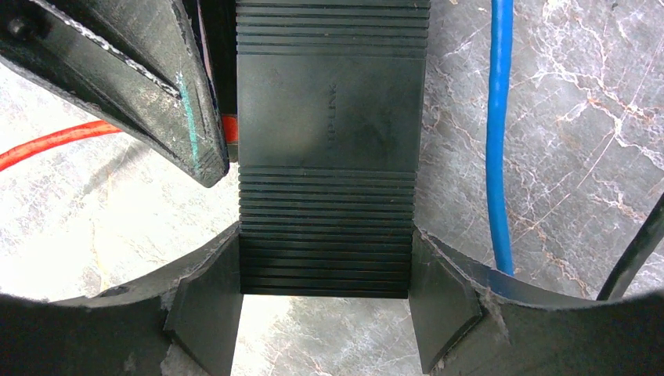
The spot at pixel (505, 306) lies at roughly 6.3cm from the camera.
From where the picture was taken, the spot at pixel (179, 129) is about 11.9cm away.
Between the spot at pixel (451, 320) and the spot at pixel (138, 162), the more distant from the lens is the spot at pixel (138, 162).
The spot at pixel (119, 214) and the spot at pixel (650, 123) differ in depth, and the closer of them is the spot at pixel (650, 123).
